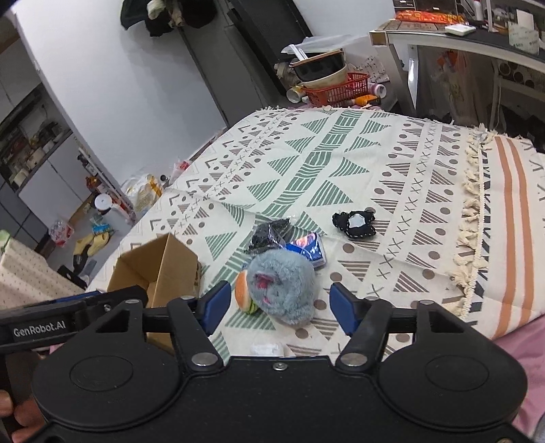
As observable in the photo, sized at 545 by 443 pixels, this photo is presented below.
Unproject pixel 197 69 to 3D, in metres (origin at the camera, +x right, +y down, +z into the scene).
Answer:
(-0.578, -1.085, 1.473)

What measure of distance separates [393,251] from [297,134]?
418mm

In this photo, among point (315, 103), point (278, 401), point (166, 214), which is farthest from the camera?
point (315, 103)

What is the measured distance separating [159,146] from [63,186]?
4.759 ft

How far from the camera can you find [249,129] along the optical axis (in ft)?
2.446

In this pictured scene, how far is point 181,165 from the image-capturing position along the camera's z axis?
1504 mm

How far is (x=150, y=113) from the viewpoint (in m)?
1.342

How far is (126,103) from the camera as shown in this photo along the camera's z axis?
3.925 feet

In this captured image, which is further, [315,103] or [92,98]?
[92,98]

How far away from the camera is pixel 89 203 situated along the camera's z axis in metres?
2.060

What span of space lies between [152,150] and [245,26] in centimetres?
105.1

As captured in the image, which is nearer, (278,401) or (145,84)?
(278,401)

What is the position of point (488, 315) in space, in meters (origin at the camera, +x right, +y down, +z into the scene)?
(0.246, 0.108, 0.211)

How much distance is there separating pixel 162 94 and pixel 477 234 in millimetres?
1722

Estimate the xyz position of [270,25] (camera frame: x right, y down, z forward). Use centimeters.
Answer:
(-3.5, -72.2, 71.7)

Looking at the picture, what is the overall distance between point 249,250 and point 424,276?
0.264m

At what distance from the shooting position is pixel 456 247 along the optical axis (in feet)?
0.984

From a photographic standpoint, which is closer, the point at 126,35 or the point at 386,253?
the point at 386,253

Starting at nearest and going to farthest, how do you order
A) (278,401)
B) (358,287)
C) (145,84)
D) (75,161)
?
(278,401), (358,287), (145,84), (75,161)

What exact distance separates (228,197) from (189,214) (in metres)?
0.105

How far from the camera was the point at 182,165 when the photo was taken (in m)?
1.503

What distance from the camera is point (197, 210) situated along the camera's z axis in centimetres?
56.9

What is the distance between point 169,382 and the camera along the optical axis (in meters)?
0.045
